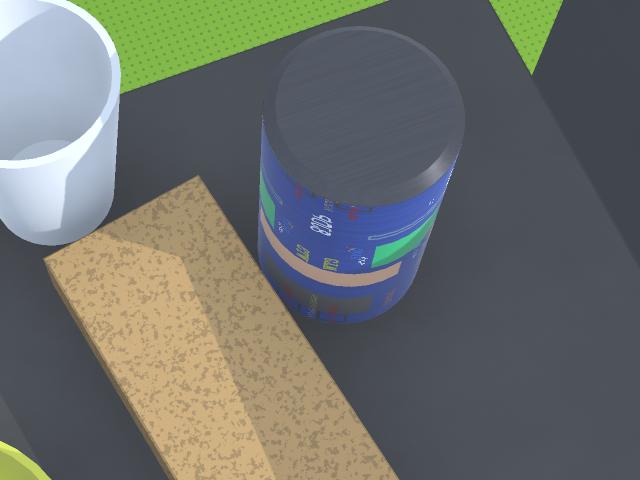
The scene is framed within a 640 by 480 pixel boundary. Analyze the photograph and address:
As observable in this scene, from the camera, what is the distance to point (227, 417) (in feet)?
1.523

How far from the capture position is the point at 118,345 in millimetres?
472

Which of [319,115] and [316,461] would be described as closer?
[319,115]

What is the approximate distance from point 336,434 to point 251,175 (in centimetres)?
12.5

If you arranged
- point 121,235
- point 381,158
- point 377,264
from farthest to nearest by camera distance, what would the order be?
point 121,235
point 377,264
point 381,158

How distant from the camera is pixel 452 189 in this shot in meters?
0.538

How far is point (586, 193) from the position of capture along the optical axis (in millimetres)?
541

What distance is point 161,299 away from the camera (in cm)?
48.0

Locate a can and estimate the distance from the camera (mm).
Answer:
(353,169), 402 mm

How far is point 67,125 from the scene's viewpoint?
1.709 ft

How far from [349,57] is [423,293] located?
0.437 feet

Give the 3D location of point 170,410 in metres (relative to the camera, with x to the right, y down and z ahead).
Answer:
(-0.054, 0.062, 0.464)

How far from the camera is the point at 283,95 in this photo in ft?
1.349

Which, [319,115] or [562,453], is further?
[562,453]

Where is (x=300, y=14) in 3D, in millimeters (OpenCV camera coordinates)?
(-23, -261, 1480)

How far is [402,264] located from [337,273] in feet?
0.083

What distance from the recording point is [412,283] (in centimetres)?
52.0

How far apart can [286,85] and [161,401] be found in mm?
129
